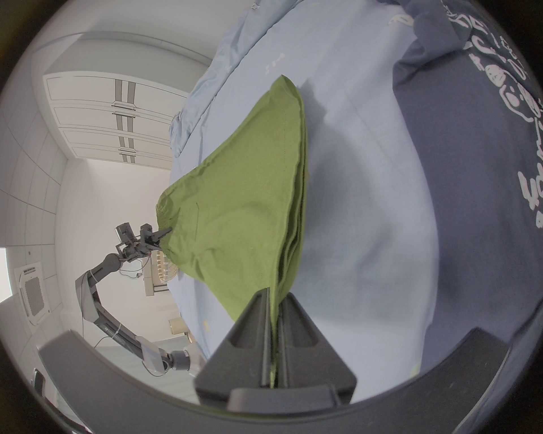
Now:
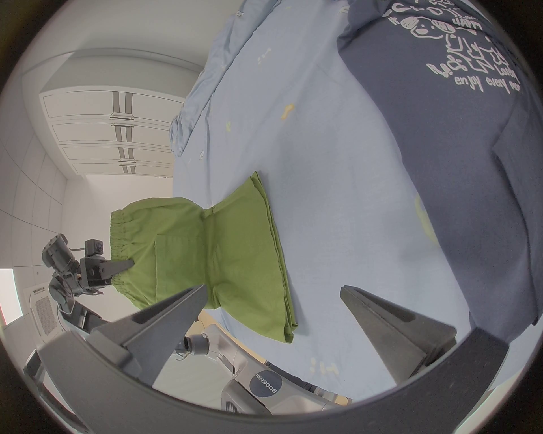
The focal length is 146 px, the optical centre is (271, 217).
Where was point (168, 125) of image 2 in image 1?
[169, 120]
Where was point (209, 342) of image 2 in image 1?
[190, 360]
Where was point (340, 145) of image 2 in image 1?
[357, 274]
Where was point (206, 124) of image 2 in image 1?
[202, 134]
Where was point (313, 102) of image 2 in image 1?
[335, 174]
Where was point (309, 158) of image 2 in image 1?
[310, 266]
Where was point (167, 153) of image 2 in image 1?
[167, 146]
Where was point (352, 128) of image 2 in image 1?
[385, 257]
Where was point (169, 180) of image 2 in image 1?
[169, 173]
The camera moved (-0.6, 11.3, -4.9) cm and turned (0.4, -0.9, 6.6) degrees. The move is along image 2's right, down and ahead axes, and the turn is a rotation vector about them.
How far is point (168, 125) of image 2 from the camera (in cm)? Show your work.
Match in image 1: (169, 120)
Lens distortion: too large to triangulate
Estimated depth ≈ 112.2 cm
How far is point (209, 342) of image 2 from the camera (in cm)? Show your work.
Match in image 1: (190, 360)
Lens distortion: too large to triangulate
Estimated depth ≈ 41.4 cm
